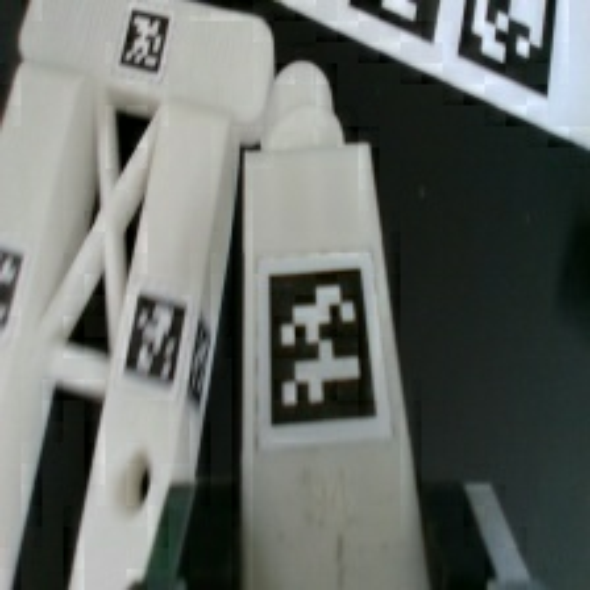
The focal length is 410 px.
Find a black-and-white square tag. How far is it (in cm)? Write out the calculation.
Pixel: (159, 325)
Opposite edges: (133, 335), (179, 344)
Size in the image = sqrt((179 - 133)^2 + (344 - 335)^2) = 47 px
True size: about 1.9 cm
Distance = focal length * true size / size in the image = 410 * 1.9 / 47 = 16.6 cm
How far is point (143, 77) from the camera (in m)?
0.200
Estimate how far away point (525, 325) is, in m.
0.194
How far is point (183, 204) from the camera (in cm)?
17.6
